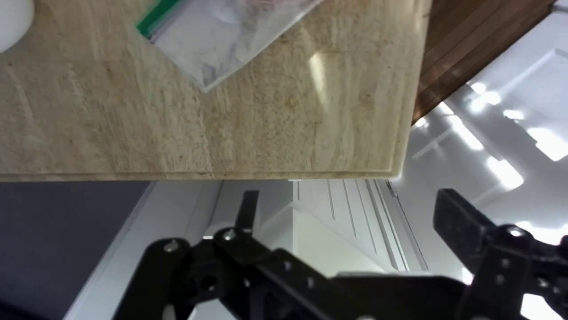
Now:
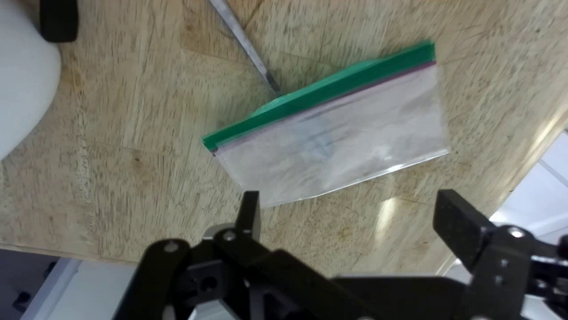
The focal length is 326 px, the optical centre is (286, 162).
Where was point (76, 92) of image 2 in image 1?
[51, 22]
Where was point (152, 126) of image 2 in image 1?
[108, 36]
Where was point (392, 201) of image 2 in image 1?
[317, 56]
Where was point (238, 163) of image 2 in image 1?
[173, 47]
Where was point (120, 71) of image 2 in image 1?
out of view
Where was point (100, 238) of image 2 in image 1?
[108, 153]
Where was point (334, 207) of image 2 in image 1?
[271, 77]
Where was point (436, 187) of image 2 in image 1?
[349, 31]
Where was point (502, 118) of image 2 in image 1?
out of view
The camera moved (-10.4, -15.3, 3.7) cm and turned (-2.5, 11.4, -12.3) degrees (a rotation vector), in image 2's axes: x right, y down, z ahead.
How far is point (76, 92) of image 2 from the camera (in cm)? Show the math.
In image 1: (51, 22)
Lens distortion: small
With the camera's turn undone = (51, 22) rotated by (2.5, -11.4, 12.3) degrees = (-26, -88)
Shift in y = -88 - 92 = -180 px
Pixels from centre = -88 - 162 = -250 px
Depth = (focal length × move down - pixels from centre × move ahead) / shift = (326 × (-15.3) - (-250) × 3.7) / (-180) = (-4987.8 - (-925)) / (-180) = -4062.8 / (-180) = 22.6 cm
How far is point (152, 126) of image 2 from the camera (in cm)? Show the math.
In image 1: (108, 36)
Lens distortion: small
With the camera's turn undone = (108, 36) rotated by (2.5, -11.4, 12.3) degrees = (47, -48)
Shift in y = -48 - 126 = -174 px
Pixels from centre = -48 - 162 = -210 px
Depth = (focal length × move down - pixels from centre × move ahead) / shift = (326 × (-15.3) - (-210) × 3.7) / (-174) = (-4987.8 - (-777)) / (-174) = -4210.8 / (-174) = 24.2 cm
